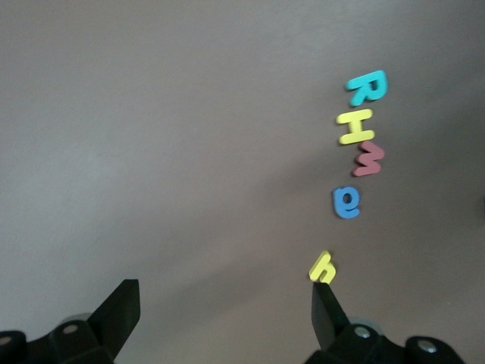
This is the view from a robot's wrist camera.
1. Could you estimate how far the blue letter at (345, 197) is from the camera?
30.4 cm, roughly.
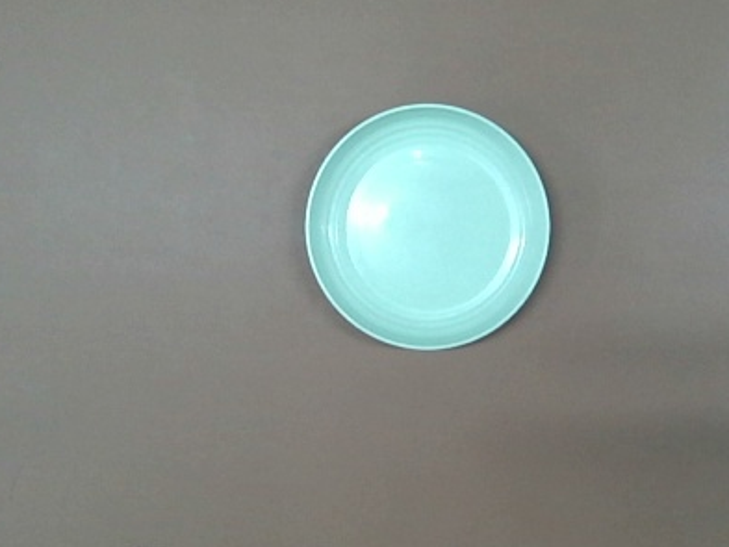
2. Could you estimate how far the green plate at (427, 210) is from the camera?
60.6 cm, roughly.
